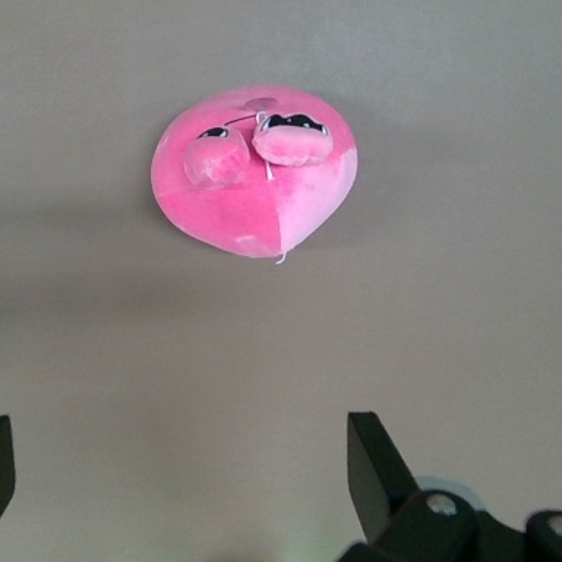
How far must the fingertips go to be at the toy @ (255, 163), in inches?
The fingertips are 11.5 in from the toy @ (255, 163).
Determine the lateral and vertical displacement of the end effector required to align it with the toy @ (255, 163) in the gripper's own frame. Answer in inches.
The alignment correction needed for the toy @ (255, 163) in the end effector's frame is 1.6 in to the right and 2.7 in up.
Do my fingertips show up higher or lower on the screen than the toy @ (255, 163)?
In the picture, the fingertips appear lower than the toy @ (255, 163).
